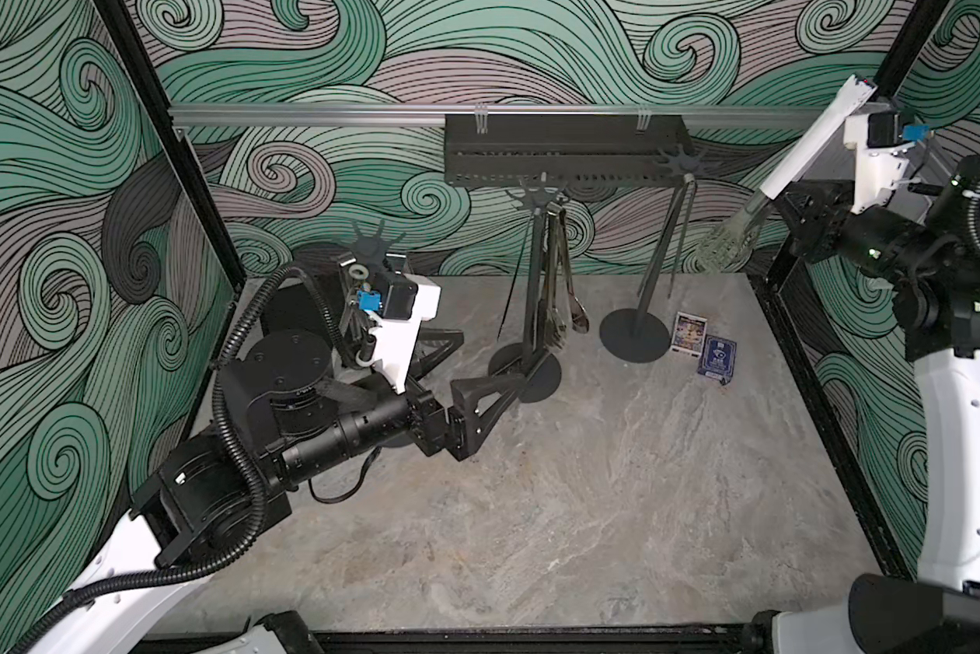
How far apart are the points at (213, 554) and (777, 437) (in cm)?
93.7
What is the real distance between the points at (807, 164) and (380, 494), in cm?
75.9
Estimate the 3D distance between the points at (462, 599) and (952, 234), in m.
0.72
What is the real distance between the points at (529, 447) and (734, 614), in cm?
38.4
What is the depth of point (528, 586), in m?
0.83
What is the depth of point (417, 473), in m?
0.95
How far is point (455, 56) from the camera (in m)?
0.91
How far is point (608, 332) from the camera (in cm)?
114.6
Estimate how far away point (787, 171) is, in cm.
58.3
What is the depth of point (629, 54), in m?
0.91
